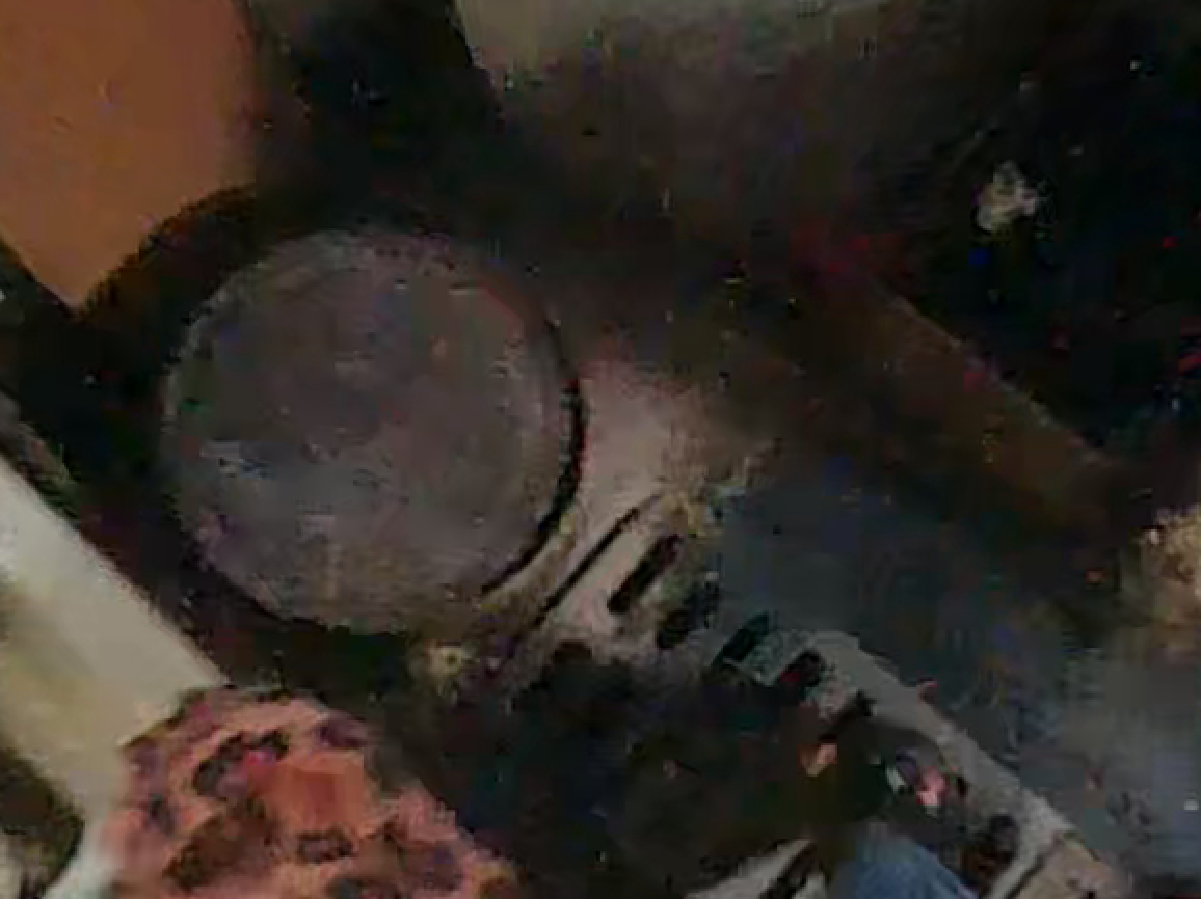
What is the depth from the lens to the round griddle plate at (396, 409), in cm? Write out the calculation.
Edges: (156, 435), (584, 435)
True span parallel to the image plane ≈ 37.0 cm
Apparent span = 584 − 156 = 428 px
Focal length ≈ 1440 px
Depth = focal length × true span ÷ apparent span = 1440 × 37.0 ÷ 428 = 124.5 cm
